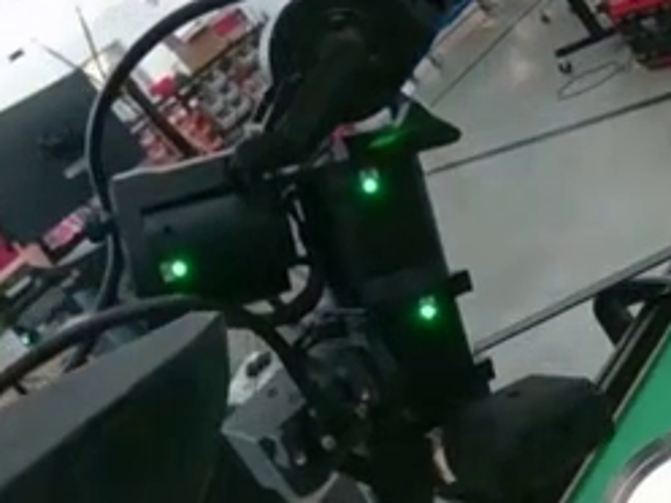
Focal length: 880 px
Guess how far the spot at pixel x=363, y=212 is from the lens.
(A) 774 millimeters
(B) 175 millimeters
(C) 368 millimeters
C
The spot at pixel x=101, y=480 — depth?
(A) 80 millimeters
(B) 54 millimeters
A
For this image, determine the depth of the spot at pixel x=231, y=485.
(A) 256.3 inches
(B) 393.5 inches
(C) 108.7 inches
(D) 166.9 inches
C
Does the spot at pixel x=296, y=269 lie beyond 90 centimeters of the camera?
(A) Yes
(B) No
B
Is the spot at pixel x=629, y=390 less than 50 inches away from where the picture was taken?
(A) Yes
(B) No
A
